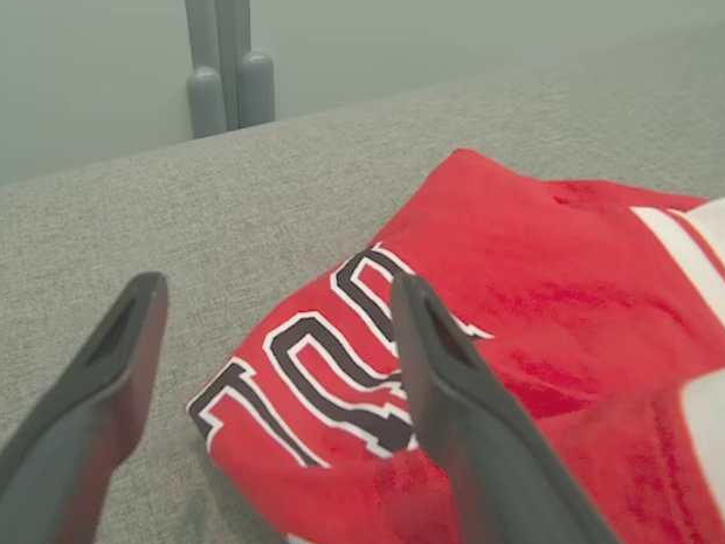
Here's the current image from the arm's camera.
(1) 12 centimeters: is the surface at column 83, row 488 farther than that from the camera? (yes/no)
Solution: no
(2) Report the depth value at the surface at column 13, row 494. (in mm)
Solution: Maybe 61 millimeters.
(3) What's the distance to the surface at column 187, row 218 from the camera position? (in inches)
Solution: That's 9.2 inches.
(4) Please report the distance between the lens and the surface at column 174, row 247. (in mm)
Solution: 221 millimeters or so.
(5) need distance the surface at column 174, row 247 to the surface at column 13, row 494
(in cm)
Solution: I'd say 16.8 centimeters.
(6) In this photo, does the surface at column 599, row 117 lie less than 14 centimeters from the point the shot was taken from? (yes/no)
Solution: no
